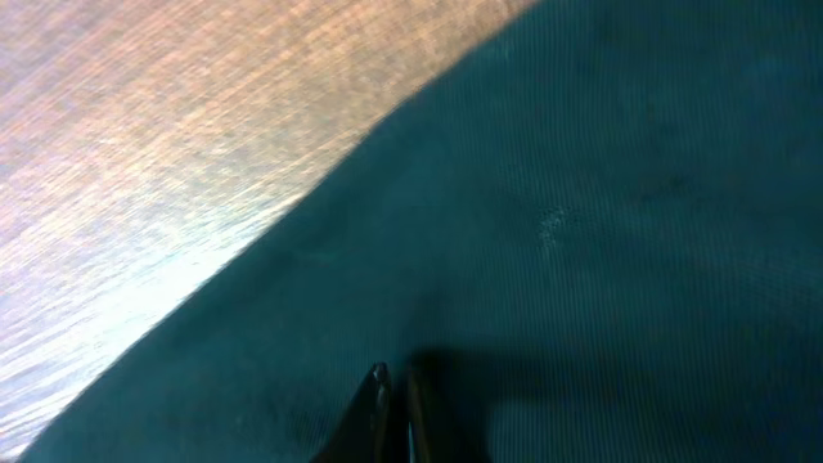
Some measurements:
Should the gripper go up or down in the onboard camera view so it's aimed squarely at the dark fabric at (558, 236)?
Camera frame says up.
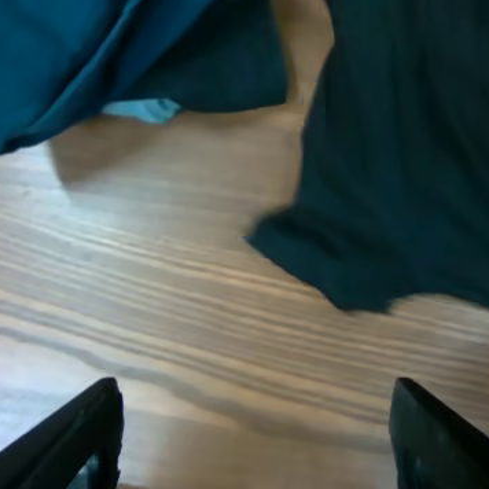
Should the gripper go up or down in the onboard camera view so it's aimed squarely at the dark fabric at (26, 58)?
Camera frame says up.
